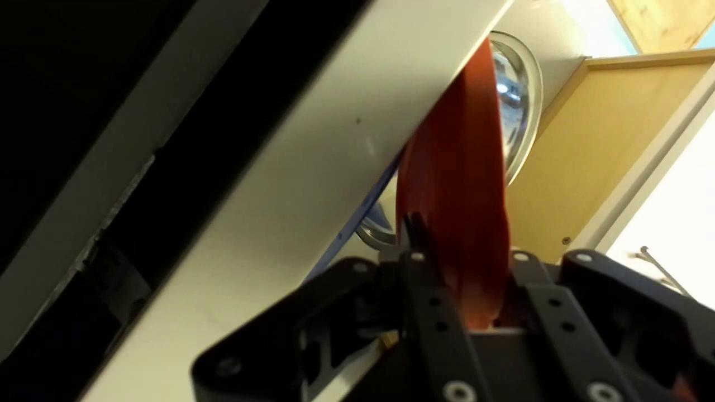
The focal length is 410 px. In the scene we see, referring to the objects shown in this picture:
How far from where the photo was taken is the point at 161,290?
0.14 m

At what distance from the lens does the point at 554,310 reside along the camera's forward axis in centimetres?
9.6

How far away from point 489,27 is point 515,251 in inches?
3.24

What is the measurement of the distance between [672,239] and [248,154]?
693 millimetres

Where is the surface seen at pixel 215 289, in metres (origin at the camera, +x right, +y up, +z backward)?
(-0.052, -0.032, -0.148)

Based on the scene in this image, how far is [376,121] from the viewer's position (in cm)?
14.9

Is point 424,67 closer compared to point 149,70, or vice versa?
point 424,67

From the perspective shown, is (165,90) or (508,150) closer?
(165,90)

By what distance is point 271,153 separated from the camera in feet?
0.46

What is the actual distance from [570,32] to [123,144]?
0.95 metres

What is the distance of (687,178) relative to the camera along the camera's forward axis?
604 mm

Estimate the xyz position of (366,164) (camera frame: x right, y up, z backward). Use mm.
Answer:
(2, 14, -151)

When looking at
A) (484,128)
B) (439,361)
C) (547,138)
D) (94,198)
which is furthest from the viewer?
(547,138)

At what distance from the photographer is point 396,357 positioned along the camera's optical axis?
9.0 cm

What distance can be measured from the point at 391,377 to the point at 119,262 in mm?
173

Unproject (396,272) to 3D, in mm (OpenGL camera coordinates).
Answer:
(12, -22, -128)

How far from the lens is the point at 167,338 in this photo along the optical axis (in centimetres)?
14.8

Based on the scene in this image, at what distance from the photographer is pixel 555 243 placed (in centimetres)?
69.5

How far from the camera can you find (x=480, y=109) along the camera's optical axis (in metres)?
0.14

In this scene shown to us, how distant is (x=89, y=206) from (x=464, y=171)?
156mm

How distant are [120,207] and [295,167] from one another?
0.09 meters

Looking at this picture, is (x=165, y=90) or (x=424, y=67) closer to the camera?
(x=424, y=67)

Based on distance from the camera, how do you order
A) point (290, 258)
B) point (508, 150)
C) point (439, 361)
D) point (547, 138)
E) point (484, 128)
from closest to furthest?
point (439, 361) < point (484, 128) < point (290, 258) < point (508, 150) < point (547, 138)
